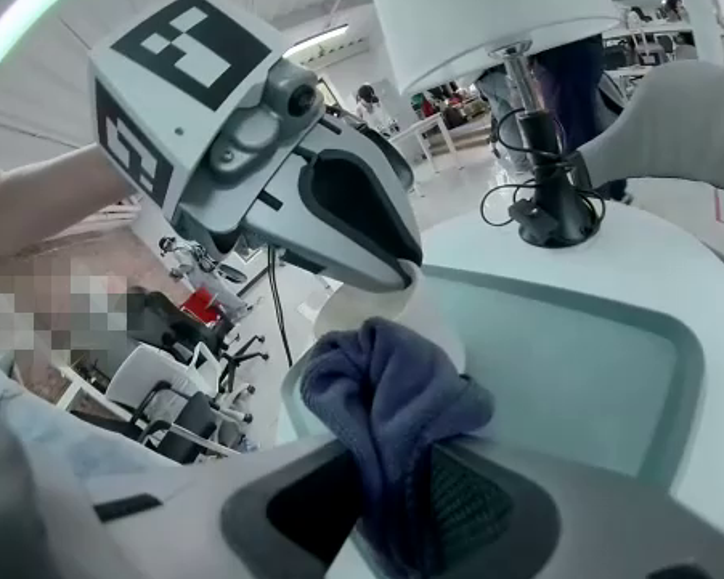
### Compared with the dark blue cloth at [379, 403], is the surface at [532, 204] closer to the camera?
no

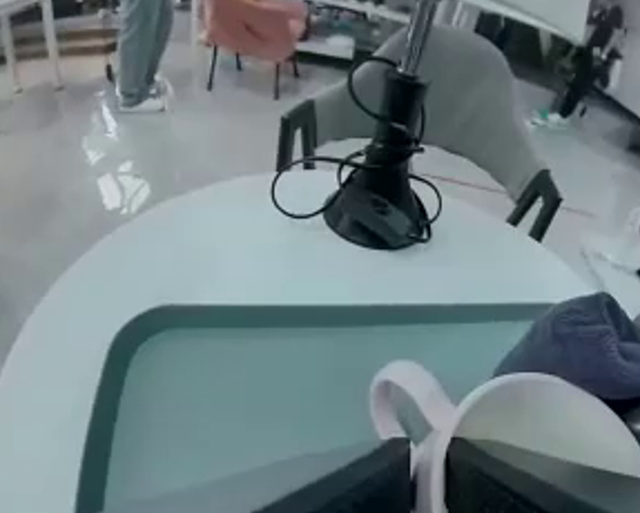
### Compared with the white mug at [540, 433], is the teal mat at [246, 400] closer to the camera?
no

